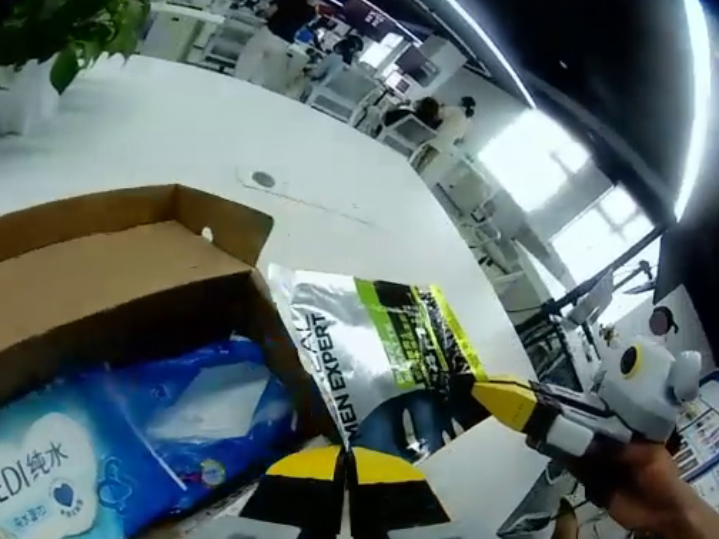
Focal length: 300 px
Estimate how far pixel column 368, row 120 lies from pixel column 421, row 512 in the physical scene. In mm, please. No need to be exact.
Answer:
3396 mm
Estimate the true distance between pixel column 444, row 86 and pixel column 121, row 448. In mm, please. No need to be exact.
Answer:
6207 mm
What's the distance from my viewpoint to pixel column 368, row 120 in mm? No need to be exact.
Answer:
2997 mm
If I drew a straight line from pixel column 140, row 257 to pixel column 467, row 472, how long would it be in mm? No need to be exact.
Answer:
437 mm
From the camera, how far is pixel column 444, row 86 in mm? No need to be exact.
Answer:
4817 mm
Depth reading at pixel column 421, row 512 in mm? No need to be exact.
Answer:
54 mm
